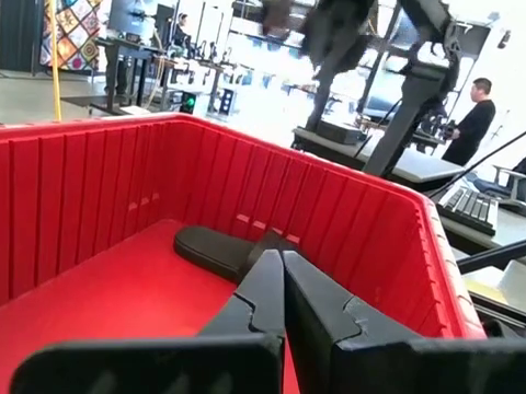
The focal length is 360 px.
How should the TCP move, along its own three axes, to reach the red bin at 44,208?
Left 22.7 cm, down 8.0 cm, forward 25.0 cm.

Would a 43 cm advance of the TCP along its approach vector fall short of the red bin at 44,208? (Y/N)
N.

